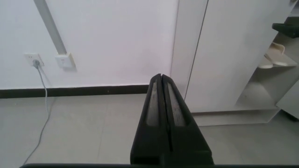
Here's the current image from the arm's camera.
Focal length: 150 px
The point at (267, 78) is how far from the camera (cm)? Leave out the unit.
71.7
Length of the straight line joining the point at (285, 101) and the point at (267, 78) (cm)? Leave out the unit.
13.4
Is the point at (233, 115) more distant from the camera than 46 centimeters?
yes
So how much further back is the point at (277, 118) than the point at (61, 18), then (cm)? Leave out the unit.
19.3
